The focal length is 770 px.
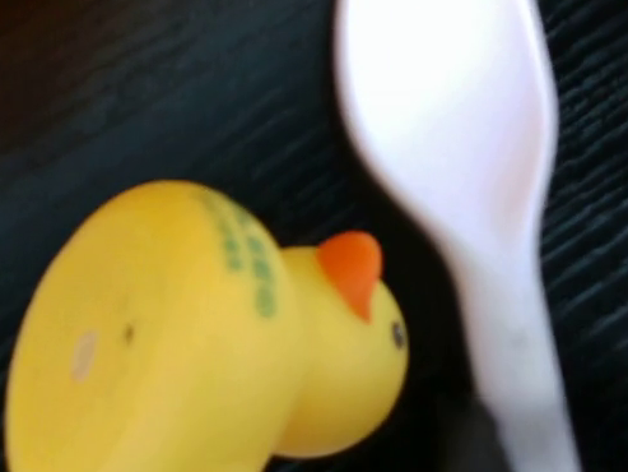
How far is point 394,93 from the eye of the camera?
13.2cm

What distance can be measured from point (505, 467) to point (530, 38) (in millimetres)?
76

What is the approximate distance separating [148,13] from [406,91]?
0.046m

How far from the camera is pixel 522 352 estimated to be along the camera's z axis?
0.133 metres

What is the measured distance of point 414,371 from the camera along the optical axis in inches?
5.24

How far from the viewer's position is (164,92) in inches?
5.15

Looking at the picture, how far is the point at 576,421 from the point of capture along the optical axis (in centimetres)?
13.7

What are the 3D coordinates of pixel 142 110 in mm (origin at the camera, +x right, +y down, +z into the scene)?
(-29, -21, 130)

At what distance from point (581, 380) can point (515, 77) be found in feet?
0.177

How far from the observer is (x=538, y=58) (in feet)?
0.442

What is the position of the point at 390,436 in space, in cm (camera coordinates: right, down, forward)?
(1.3, 3.5, 13.2)

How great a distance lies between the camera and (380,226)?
0.439 feet

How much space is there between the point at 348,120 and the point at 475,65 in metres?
0.023

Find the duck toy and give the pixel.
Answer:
[198, 369]

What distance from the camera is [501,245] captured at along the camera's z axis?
13.3cm
